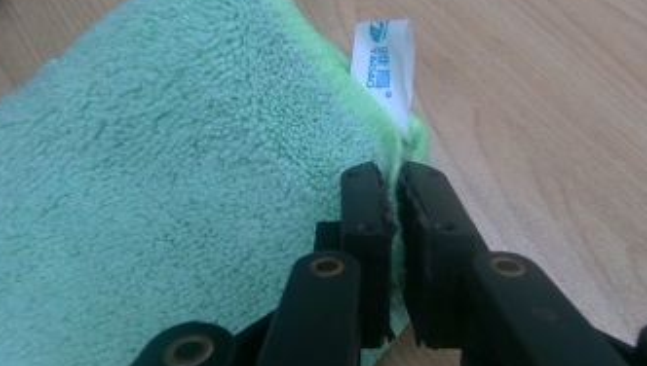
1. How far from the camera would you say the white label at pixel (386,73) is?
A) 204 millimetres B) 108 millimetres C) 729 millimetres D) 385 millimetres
B
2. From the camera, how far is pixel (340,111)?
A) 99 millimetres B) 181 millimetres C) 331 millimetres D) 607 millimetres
A
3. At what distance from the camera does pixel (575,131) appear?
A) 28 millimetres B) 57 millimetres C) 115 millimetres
C
